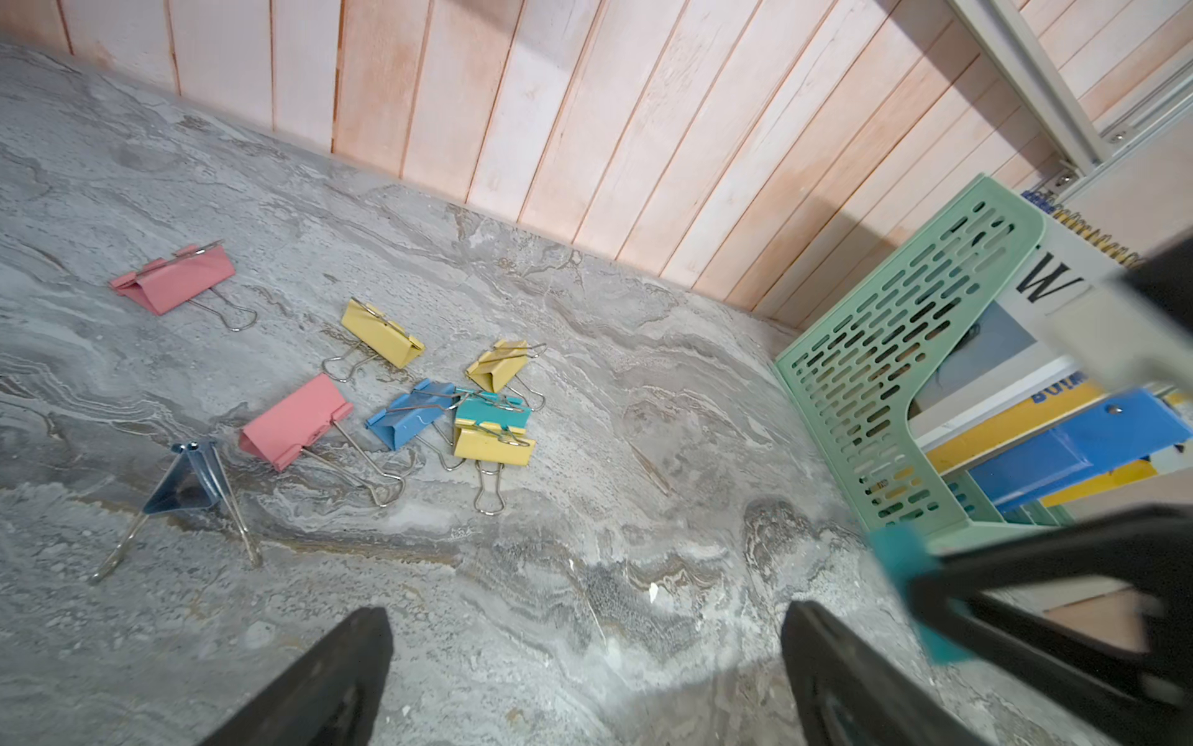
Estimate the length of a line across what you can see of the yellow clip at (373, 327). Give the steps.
True span ≈ 5.4 cm
Edge pixels: (347, 307), (414, 359)
Apparent span = sqrt((414 - 347)^2 + (359 - 307)^2) = 85 px
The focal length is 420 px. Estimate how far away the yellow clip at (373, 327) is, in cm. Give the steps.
Distance = focal length * true span / apparent span = 420 * 5.4 / 85 = 26.7 cm
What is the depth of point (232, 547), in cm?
19.0
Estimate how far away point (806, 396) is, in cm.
52.2
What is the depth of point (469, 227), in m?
0.423
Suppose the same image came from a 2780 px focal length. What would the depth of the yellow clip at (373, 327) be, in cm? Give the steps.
Distance = focal length * true span / apparent span = 2780 * 5.4 / 85 = 176.6 cm
